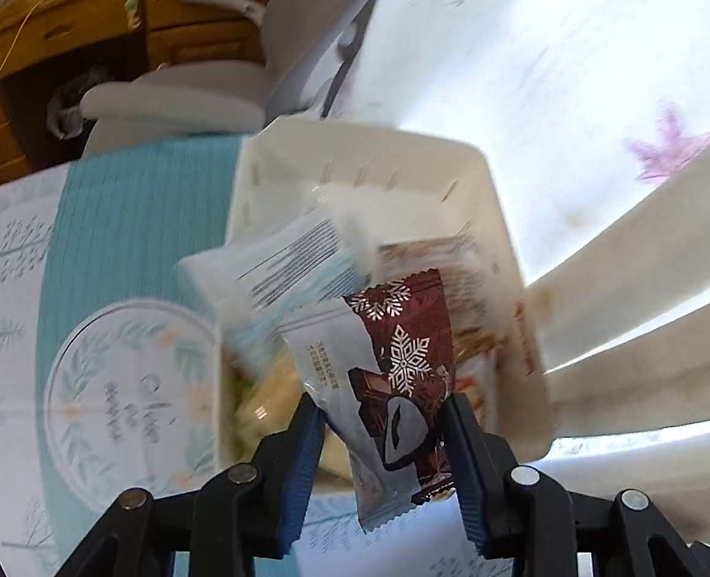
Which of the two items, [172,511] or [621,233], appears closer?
[172,511]

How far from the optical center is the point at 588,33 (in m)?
0.195

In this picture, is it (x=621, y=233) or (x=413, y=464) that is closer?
(x=413, y=464)

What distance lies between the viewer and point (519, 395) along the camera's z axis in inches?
11.33

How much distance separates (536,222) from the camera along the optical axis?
0.926ft

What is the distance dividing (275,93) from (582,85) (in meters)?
0.398

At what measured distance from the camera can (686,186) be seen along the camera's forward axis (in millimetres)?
132

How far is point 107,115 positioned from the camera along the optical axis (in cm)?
32.2

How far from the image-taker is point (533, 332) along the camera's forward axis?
0.281 m

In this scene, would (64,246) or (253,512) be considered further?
(64,246)

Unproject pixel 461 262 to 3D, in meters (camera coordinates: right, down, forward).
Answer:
(0.087, -0.022, 0.301)

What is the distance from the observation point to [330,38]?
392mm

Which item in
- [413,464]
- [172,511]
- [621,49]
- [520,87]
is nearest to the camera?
[172,511]

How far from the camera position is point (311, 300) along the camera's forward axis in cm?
27.0

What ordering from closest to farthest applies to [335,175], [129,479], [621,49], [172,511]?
1. [172,511]
2. [621,49]
3. [129,479]
4. [335,175]

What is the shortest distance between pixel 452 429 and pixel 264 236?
19.2cm

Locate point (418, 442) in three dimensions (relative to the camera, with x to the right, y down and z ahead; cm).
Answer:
(2.0, 5.0, 11.3)

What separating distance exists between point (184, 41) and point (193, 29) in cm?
4.6

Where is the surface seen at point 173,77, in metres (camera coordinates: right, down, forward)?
(-0.435, -0.501, 0.716)

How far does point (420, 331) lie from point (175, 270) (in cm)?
29.4

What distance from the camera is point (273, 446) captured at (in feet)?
0.288

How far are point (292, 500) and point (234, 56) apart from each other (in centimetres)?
109.1

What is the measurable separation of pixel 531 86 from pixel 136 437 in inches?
18.22
